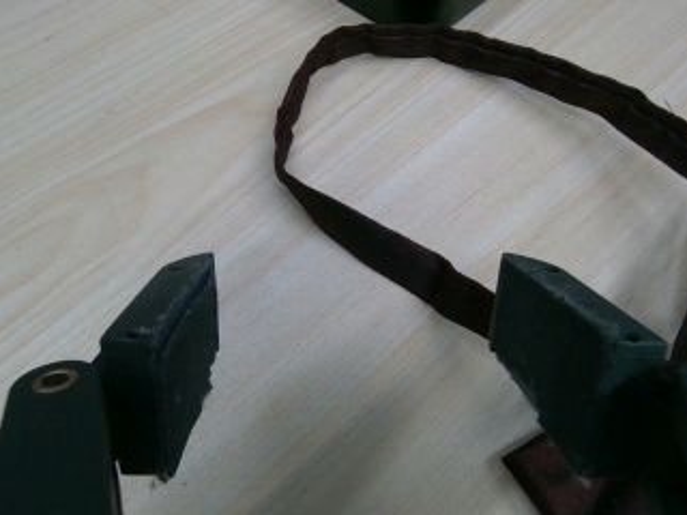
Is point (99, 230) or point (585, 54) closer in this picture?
point (99, 230)

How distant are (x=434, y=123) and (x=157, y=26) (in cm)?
12.9

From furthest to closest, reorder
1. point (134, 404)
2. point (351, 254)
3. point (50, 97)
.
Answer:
1. point (50, 97)
2. point (351, 254)
3. point (134, 404)

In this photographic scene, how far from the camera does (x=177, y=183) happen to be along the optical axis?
16.2 centimetres

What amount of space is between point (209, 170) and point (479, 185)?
96 millimetres

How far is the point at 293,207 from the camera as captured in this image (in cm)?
15.9

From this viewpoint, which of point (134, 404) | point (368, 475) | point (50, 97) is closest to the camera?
point (134, 404)

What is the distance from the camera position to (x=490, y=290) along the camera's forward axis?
140 mm

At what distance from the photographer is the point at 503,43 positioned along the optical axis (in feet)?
0.611

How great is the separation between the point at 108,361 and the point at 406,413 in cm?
8.7

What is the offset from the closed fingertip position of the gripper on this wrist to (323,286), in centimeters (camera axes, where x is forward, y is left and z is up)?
(3.2, 0.9, -0.2)

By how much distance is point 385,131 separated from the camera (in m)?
0.175

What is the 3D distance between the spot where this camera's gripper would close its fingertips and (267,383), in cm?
4.2

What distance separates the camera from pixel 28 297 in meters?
0.142

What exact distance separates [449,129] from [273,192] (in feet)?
0.229

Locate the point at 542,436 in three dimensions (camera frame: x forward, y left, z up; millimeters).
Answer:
(126, -52, -47)

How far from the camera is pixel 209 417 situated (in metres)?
0.128

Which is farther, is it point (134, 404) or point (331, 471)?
point (331, 471)

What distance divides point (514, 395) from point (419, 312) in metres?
0.035

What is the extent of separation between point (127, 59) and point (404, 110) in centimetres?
11.8

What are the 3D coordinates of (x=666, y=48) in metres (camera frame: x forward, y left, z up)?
(0.196, -0.131, 0.085)

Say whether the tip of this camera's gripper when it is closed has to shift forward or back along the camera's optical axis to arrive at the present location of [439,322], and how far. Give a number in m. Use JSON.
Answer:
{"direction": "forward", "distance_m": 0.028}

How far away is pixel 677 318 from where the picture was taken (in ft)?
0.470

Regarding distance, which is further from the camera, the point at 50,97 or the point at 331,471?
the point at 50,97

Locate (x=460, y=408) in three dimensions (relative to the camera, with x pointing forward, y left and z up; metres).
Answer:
(0.131, -0.032, -0.042)

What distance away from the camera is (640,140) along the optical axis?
0.565 feet

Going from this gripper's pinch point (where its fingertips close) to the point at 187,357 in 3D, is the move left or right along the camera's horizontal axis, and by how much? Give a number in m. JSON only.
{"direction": "left", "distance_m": 0.030}
